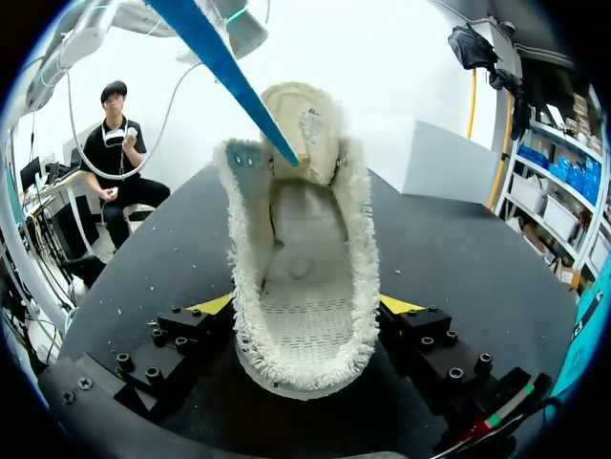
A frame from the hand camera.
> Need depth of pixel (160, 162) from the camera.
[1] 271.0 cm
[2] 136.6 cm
[2] 136.6 cm
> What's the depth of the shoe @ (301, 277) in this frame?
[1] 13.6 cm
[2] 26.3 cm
[1] 13.6 cm
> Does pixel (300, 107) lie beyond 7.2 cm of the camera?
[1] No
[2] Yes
[2] Yes
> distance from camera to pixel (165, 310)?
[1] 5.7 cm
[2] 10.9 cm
[2] 10.9 cm
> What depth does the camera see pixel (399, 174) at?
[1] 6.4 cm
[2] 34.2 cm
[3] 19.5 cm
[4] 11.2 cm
[2] 34.2 cm
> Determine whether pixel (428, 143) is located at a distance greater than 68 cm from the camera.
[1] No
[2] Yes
[1] No
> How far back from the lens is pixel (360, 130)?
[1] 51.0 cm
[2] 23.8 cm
[1] 51.0 cm
